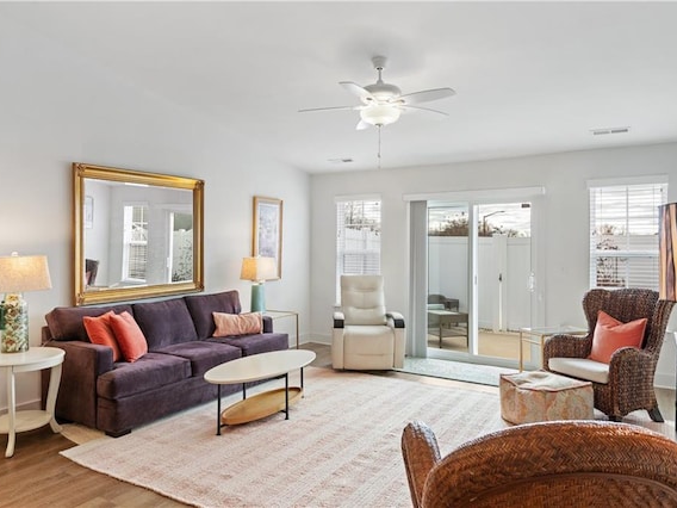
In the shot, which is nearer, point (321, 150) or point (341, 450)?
point (341, 450)

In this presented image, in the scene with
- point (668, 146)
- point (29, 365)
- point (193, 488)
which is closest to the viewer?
point (193, 488)

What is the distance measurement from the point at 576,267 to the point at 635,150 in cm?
130

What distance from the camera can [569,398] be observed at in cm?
356

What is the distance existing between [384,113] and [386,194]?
10.6 feet

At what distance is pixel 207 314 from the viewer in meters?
5.10

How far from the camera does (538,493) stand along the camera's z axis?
1.09 meters

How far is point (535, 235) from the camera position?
18.3ft

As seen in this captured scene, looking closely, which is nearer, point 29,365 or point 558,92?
point 29,365

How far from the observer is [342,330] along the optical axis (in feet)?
17.8

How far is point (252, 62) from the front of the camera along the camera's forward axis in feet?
13.0

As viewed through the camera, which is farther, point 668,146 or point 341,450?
point 668,146

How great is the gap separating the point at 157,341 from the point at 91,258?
0.97 metres

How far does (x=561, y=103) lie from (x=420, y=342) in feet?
10.9

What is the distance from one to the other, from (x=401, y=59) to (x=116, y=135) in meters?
2.76

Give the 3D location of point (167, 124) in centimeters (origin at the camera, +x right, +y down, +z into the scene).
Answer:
(-179, -135, 508)

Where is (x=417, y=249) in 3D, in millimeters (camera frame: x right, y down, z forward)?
(1019, -53, 6358)

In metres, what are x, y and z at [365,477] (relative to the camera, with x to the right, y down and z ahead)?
(0.16, 1.35, 2.98)

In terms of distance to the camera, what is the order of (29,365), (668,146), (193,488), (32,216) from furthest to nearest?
(668,146), (32,216), (29,365), (193,488)

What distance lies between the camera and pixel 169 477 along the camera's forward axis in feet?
9.64

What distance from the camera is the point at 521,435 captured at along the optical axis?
3.60ft

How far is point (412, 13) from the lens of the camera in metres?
3.06

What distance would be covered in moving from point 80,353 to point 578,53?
4.18m
